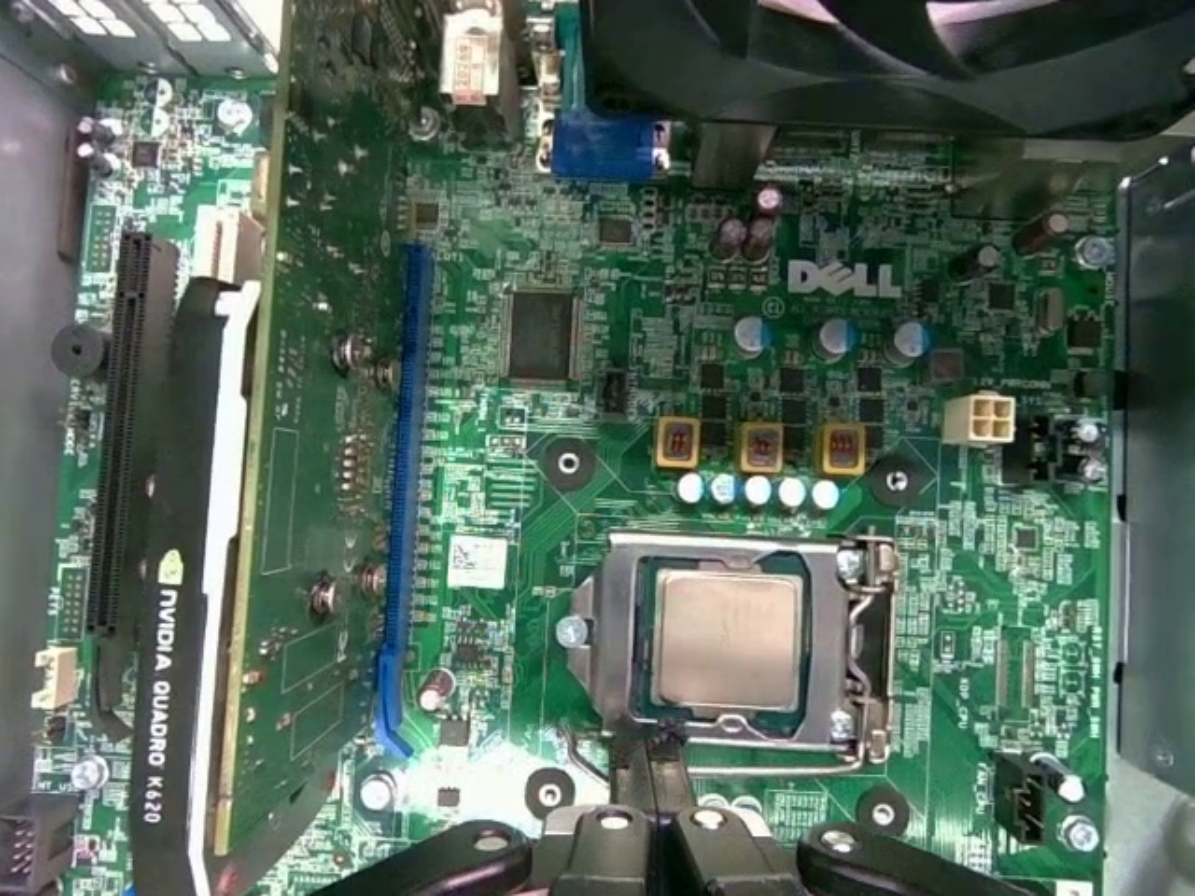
Judging by the image, how wide do you think the cpu at (729, 641) is? Roughly 1.2 inches
What's the range from the camera to the graphics card at (189, 618)? Roughly 3.9 inches
At what distance from the camera does the cpu at (729, 641) appear? Roughly 6.4 inches
Where along the depth axis is the green motherboard at (617, 262), counting from the camera? Roughly 6.8 inches
